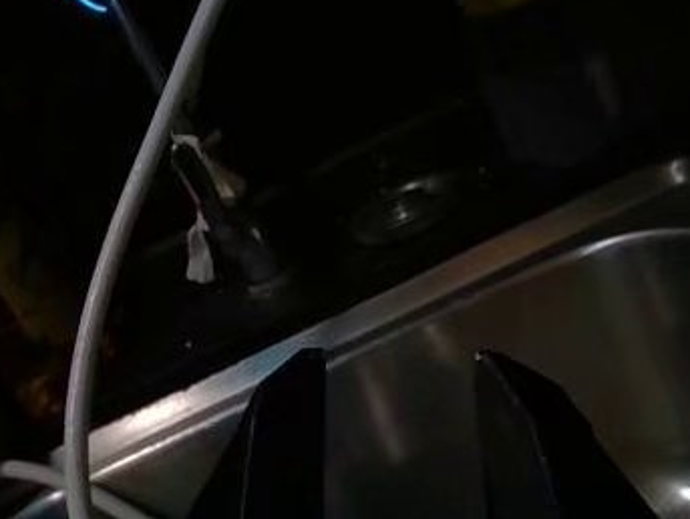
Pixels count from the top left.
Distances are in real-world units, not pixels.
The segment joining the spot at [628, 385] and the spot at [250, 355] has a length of 21 cm.
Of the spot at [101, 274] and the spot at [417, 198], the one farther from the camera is the spot at [417, 198].
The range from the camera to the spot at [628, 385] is 44 cm.
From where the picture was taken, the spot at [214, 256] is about 50 cm away.
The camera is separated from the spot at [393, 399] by 45 cm.
